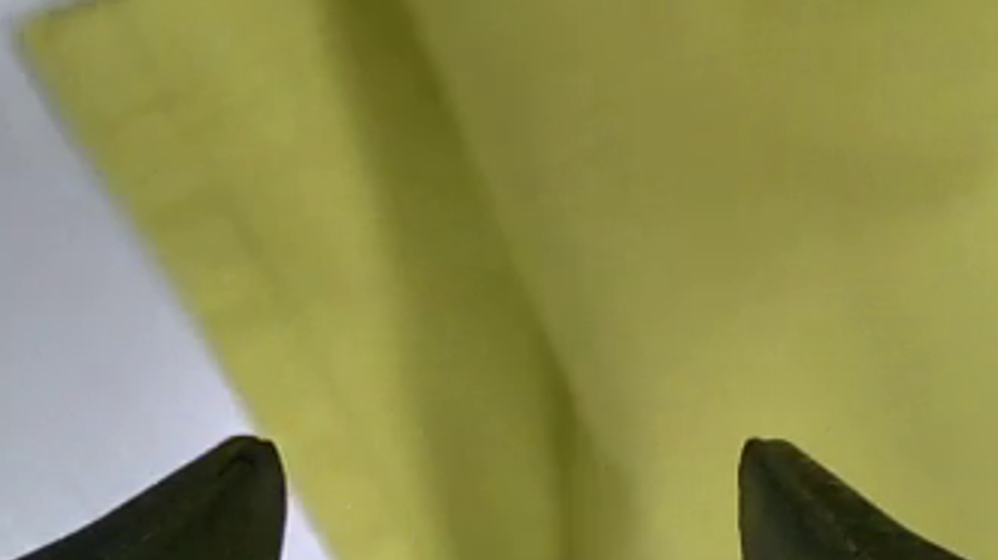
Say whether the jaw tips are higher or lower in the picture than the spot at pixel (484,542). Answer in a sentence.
The jaw tips are higher in the picture.
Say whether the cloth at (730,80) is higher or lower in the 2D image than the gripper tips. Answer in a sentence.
The cloth at (730,80) is higher in the 2D image.
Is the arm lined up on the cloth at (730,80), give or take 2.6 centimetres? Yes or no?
no
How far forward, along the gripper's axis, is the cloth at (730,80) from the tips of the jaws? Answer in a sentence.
Moving straight along its axis, the tool tip reaches the level of the cloth at (730,80) after 10 centimetres.
